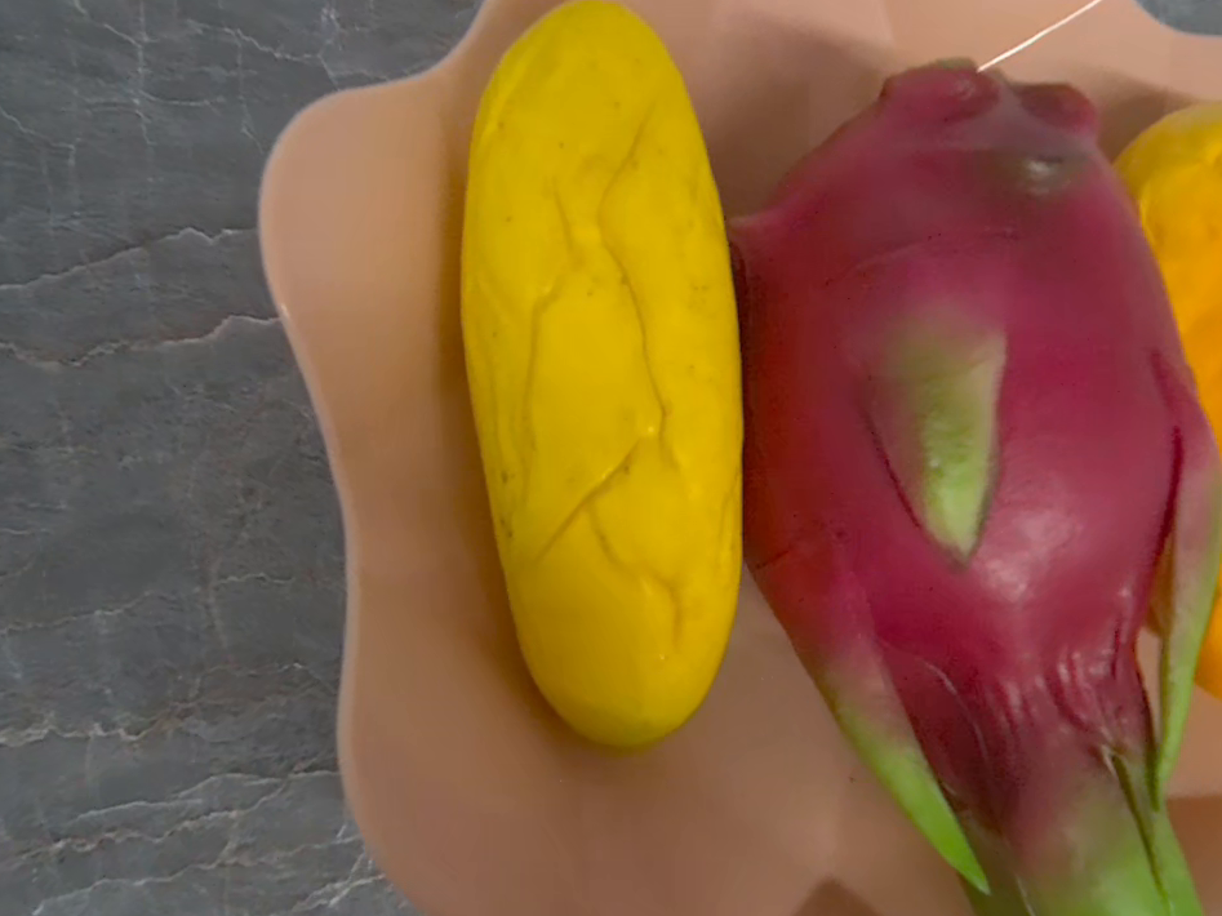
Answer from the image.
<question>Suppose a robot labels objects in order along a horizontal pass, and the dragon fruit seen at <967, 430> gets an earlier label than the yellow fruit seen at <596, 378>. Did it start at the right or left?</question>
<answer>right</answer>
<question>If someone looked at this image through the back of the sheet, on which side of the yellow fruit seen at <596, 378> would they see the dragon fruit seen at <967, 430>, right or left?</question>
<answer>left</answer>
